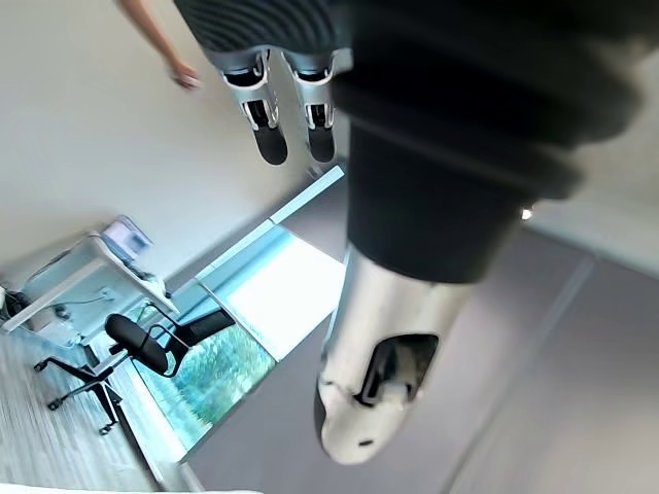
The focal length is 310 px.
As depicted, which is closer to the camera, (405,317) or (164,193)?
(405,317)

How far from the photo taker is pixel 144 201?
183.7cm

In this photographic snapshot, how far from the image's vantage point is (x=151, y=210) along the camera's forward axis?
6.197 feet

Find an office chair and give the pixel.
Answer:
(140,345)

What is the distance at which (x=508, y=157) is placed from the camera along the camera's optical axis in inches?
2.35

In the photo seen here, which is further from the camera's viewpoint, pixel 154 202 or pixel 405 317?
pixel 154 202

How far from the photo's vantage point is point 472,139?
0.059 metres

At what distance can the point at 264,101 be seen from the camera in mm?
131

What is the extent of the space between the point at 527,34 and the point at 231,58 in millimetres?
70

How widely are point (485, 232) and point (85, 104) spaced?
198.9 cm

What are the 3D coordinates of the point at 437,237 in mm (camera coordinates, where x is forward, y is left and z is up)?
(72, -23, 4)

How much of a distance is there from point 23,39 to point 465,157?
6.454 feet

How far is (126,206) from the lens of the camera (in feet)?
5.880

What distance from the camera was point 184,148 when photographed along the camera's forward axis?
5.975 feet

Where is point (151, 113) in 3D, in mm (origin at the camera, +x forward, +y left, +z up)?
(1643, 980, 752)

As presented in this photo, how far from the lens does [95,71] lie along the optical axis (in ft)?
4.694

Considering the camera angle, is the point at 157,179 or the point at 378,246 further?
the point at 157,179
